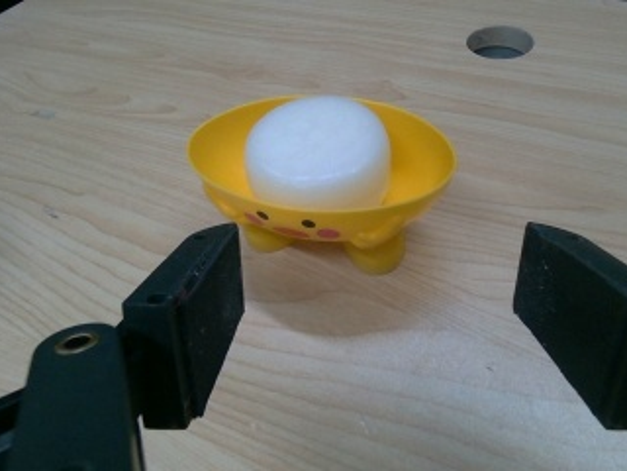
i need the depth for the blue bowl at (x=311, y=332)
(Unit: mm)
not in this picture

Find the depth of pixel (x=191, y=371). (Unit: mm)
75

